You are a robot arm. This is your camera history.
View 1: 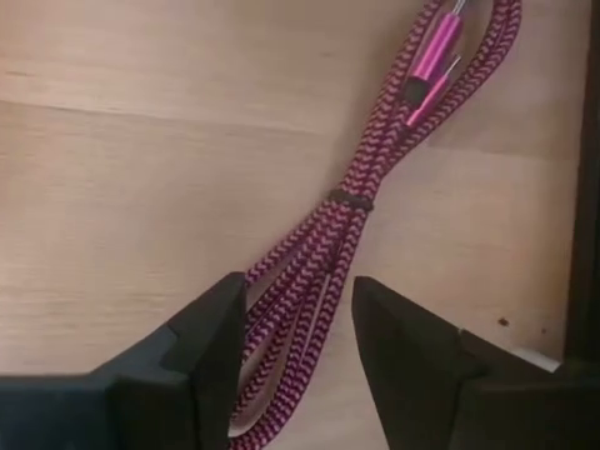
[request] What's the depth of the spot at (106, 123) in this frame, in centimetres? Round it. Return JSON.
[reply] {"estimate_cm": 10}
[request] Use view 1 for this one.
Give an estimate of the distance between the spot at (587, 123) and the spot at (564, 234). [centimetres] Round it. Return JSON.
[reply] {"estimate_cm": 3}
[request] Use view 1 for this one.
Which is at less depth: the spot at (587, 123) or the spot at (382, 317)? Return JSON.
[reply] {"estimate": "spot at (382, 317)"}
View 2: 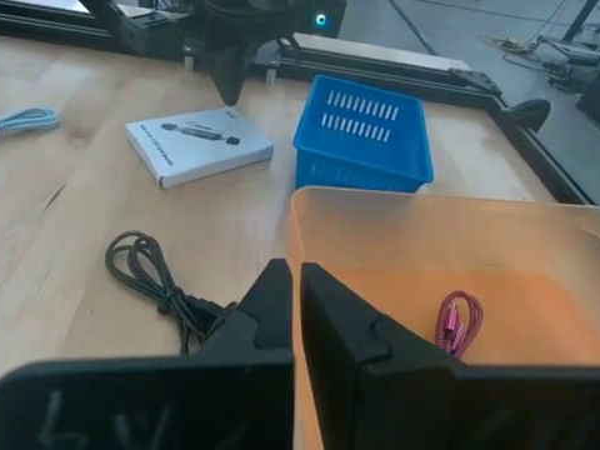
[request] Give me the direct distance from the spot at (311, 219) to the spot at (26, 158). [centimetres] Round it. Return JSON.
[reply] {"estimate_cm": 25}
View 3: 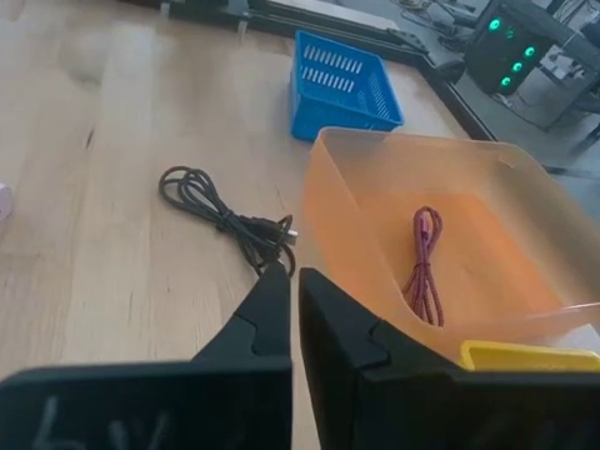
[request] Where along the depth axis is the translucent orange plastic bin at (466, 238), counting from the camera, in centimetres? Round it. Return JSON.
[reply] {"estimate_cm": 42}
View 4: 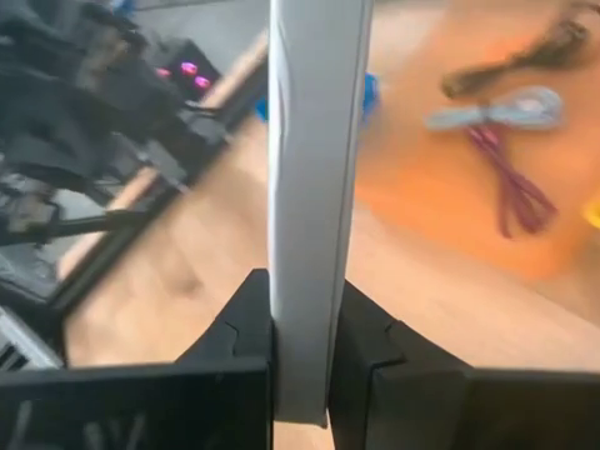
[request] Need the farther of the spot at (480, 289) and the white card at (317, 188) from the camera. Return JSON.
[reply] {"estimate": "spot at (480, 289)"}
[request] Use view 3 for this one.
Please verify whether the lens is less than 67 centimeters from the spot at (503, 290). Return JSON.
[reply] {"estimate": true}
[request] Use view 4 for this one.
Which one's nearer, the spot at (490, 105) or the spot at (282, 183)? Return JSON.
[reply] {"estimate": "spot at (282, 183)"}
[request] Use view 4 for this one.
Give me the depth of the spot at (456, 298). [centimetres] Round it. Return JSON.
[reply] {"estimate_cm": 31}
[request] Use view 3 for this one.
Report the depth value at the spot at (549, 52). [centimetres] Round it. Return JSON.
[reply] {"estimate_cm": 315}
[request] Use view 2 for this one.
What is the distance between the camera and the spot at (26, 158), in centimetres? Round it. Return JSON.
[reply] {"estimate_cm": 32}
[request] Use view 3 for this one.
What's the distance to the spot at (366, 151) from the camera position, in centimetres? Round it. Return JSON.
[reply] {"estimate_cm": 37}
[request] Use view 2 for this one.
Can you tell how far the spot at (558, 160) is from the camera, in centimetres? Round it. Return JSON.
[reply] {"estimate_cm": 48}
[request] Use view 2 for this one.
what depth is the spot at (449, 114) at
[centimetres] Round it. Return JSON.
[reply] {"estimate_cm": 57}
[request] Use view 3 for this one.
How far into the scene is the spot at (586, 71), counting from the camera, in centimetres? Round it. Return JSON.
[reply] {"estimate_cm": 301}
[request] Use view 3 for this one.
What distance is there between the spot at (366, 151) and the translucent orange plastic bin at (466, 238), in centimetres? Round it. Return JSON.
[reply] {"estimate_cm": 14}
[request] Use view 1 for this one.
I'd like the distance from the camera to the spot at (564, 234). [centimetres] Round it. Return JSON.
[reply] {"estimate_cm": 12}
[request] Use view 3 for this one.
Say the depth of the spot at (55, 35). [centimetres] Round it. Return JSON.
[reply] {"estimate_cm": 41}
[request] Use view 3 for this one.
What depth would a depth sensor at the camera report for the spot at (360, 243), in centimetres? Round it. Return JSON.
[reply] {"estimate_cm": 28}
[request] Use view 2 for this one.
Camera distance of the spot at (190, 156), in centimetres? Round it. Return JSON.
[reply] {"estimate_cm": 35}
